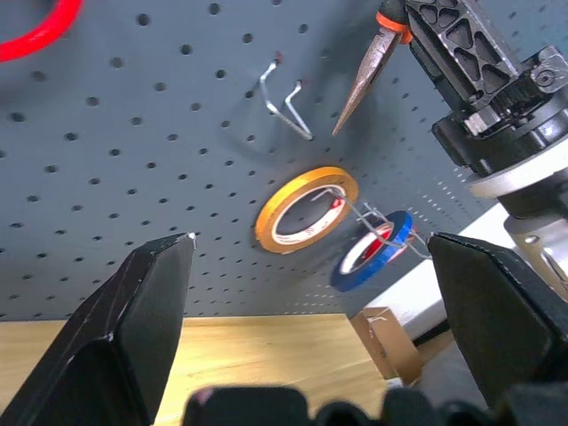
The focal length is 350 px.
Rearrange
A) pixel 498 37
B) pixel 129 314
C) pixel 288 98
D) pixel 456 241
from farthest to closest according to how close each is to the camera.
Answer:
pixel 288 98, pixel 498 37, pixel 456 241, pixel 129 314

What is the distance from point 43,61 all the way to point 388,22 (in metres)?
0.161

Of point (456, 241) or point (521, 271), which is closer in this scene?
point (521, 271)

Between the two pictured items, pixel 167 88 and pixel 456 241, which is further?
pixel 167 88

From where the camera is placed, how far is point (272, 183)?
11.26 inches

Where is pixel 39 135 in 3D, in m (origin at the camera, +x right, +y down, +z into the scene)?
(-0.124, -0.041, 0.175)

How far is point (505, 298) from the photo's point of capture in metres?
0.072

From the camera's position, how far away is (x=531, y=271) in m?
0.073

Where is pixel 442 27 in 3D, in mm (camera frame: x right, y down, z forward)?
(69, -82, 149)

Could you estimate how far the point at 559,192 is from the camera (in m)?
0.159

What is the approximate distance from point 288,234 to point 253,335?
16.3 centimetres

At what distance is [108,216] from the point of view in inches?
9.26

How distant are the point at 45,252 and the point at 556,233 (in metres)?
0.300

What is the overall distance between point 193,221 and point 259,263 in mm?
116

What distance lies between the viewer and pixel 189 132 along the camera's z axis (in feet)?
0.705

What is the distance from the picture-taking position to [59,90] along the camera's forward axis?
0.164 metres

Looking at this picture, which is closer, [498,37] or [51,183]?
[498,37]

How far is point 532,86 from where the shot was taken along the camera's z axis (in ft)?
0.469

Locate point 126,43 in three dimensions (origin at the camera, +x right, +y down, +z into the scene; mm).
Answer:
(-74, -81, 163)

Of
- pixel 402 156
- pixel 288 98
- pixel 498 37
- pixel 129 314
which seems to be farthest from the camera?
pixel 402 156

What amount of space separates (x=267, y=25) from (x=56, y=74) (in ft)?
0.351

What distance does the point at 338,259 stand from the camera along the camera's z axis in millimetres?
461

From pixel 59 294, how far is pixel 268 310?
26.5 cm
